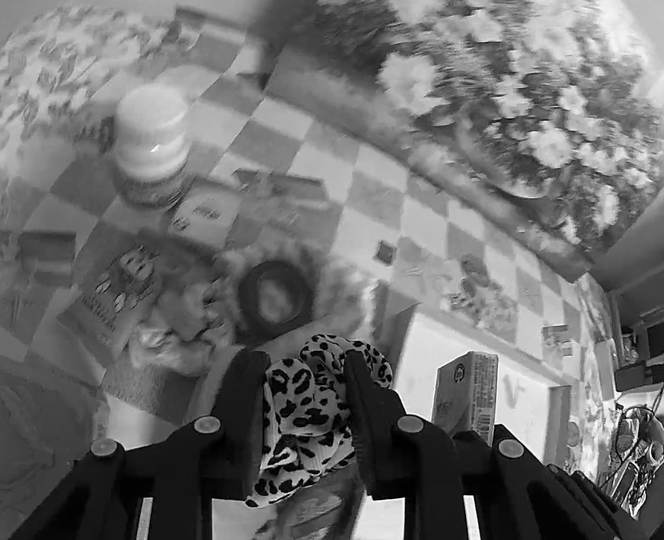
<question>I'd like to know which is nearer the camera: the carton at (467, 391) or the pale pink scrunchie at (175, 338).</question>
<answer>The carton is the nearer one.</answer>
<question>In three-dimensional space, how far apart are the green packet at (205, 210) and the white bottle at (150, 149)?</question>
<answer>roughly 7.4 cm</answer>
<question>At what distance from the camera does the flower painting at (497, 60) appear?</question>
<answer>Roughly 30.8 cm.</answer>
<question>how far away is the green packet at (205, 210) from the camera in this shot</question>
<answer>Around 25.7 cm.</answer>
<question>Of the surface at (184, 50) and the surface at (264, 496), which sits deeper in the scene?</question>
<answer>The surface at (184, 50) is further away.</answer>
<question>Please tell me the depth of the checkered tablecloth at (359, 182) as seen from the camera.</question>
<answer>37.4 cm, roughly.</answer>
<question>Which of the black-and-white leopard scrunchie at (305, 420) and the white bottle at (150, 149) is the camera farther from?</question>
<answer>The white bottle.</answer>
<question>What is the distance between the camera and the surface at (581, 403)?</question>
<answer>Roughly 40.9 cm from the viewpoint.</answer>
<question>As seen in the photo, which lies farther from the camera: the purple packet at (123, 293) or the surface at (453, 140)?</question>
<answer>That would be the surface at (453, 140).</answer>
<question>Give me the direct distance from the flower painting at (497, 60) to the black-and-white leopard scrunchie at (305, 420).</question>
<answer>That's roughly 41.4 cm.</answer>
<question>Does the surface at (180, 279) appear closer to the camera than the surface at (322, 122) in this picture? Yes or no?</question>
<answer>Yes</answer>
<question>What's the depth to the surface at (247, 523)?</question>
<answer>16.1 cm from the camera.</answer>
